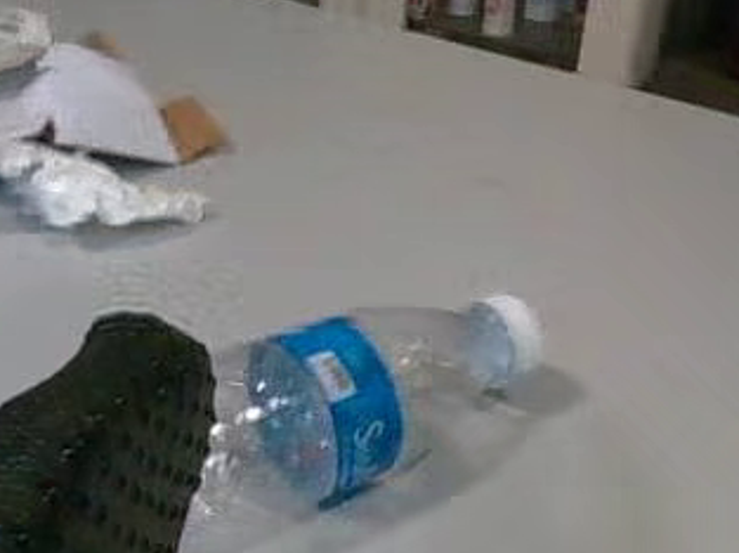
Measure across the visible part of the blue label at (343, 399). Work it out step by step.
Actual size ≈ 4.8 cm
Opposite edges: (323, 323), (367, 485)
Apparent size = √((367 - 323)² + (485 - 323)²) = 168 px
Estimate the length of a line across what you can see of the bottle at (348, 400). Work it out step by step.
Actual size ≈ 4.8 cm
Opposite edges: (320, 321), (376, 479)
Apparent size = √((376 - 320)² + (479 - 321)²) = 168 px
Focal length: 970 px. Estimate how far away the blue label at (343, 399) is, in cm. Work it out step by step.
Distance from the camera = focal length · actual size / apparent size = 970 · 4.8 / 168 = 27.7 cm
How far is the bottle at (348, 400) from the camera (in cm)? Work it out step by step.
Distance from the camera = focal length · actual size / apparent size = 970 · 4.8 / 168 = 27.7 cm
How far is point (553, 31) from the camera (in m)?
1.203
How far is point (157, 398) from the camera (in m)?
0.086
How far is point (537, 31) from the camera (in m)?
1.196
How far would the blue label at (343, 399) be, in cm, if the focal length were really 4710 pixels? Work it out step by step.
Distance from the camera = focal length · actual size / apparent size = 4710 · 4.8 / 168 = 134.6 cm
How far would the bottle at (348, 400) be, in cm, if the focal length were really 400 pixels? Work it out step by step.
Distance from the camera = focal length · actual size / apparent size = 400 · 4.8 / 168 = 11.4 cm
